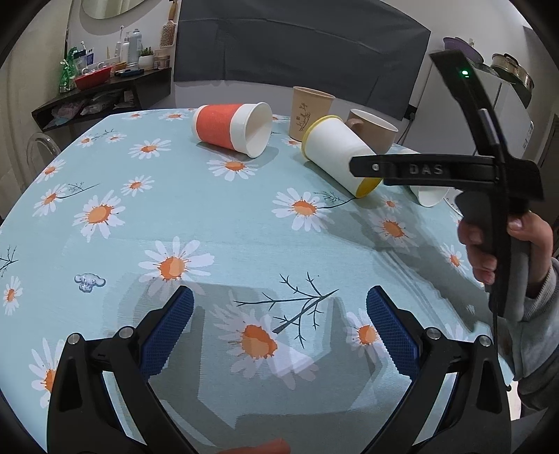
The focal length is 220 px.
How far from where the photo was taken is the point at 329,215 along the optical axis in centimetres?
20.6

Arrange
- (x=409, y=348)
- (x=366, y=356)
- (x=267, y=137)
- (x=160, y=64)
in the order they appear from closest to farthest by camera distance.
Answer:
(x=409, y=348)
(x=366, y=356)
(x=267, y=137)
(x=160, y=64)

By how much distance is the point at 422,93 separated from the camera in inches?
31.14

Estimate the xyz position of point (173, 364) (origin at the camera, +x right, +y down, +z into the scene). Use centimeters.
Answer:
(-5.7, 7.5, 9.0)

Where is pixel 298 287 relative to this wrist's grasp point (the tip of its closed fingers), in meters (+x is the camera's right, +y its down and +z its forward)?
(0.014, 0.007, 0.013)

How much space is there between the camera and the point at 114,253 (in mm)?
127

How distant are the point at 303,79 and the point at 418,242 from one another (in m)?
0.870

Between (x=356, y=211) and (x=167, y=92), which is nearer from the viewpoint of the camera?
(x=356, y=211)

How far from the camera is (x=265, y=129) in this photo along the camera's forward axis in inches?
10.71

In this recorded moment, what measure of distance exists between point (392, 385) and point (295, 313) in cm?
8.7

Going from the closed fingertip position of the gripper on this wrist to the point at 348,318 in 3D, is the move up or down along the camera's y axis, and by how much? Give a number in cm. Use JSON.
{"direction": "down", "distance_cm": 2.7}

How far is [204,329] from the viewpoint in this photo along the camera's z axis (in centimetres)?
11.0

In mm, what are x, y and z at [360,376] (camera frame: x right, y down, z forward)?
(50, 92, 103)

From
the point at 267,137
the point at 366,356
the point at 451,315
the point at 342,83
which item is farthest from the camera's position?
the point at 342,83

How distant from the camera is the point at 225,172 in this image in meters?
0.226

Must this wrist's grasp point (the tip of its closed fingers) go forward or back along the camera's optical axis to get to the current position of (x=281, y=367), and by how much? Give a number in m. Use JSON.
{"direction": "back", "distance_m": 0.028}

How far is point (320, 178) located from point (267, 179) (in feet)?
0.226

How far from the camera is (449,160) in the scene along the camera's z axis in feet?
0.305

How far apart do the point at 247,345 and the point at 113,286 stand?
0.098 metres

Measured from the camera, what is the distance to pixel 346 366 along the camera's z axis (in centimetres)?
10.7

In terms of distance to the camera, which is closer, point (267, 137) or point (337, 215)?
point (337, 215)

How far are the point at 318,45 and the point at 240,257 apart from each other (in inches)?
37.46

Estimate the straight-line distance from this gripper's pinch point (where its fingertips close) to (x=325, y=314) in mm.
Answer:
39

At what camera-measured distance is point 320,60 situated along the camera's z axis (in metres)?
0.705

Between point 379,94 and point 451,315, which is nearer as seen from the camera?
point 451,315

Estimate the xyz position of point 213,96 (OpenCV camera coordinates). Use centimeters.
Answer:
(-28.9, -58.0, 79.1)

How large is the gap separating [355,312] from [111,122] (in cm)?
51.9
